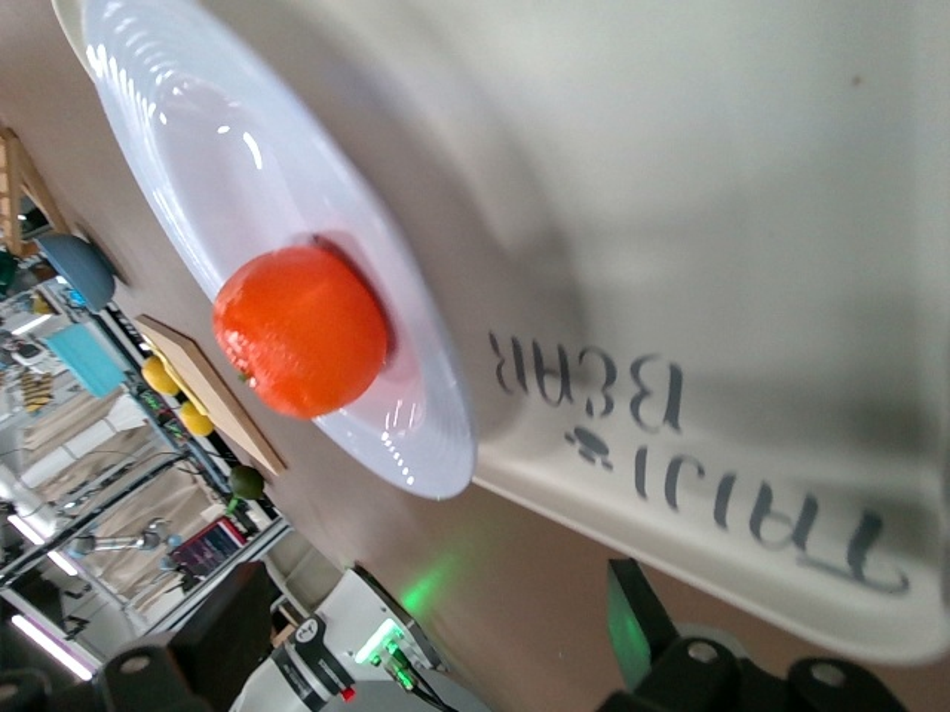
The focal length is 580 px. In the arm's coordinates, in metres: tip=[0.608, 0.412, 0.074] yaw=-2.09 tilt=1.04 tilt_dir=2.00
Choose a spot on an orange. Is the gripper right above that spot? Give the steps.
Orange: pixel (300, 331)
Going straight down, the gripper lands at: (591, 416)
Gap right in the picture: about -0.108 m
Gap up in the picture: about -0.005 m, after correcting for the viewing angle (in raw pixels, the point is above the landing spot)
Picture right, in the arm's axes = (cos(yaw), sin(yaw)) = (cos(-2.09), sin(-2.09)) = (-0.496, -0.868)
Picture up, in the arm's axes = (-sin(yaw), cos(yaw)) = (0.868, -0.496)
Move = gap right * picture right + gap up * picture up = -0.108 * (-0.496, -0.868) + (-0.005) * (0.868, -0.496) = (0.049, 0.096) m
New position = tip + move = (0.608, 0.412) + (0.049, 0.096) = (0.657, 0.508) m
Distance to move = sqrt(0.049^2 + 0.096^2) = 0.108 m
Lined up (within 0.02 m)? 0.108 >= 0.02, so no
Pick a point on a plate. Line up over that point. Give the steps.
Plate: pixel (195, 165)
Going straight down, the gripper lands at: (591, 416)
Gap right in the picture: about -0.204 m
Gap up in the picture: about 0.020 m
Picture right, in the arm's axes = (cos(yaw), sin(yaw)) = (cos(-2.09), sin(-2.09)) = (-0.496, -0.868)
Picture up, in the arm's axes = (-sin(yaw), cos(yaw)) = (0.868, -0.496)
Move = gap right * picture right + gap up * picture up = -0.204 * (-0.496, -0.868) + 0.020 * (0.868, -0.496) = (0.119, 0.167) m
New position = tip + move = (0.608, 0.412) + (0.119, 0.167) = (0.727, 0.579) m
Distance to move = sqrt(0.119^2 + 0.167^2) = 0.205 m
Lined up before the move (within 0.02 m)? 0.205 >= 0.02, so no
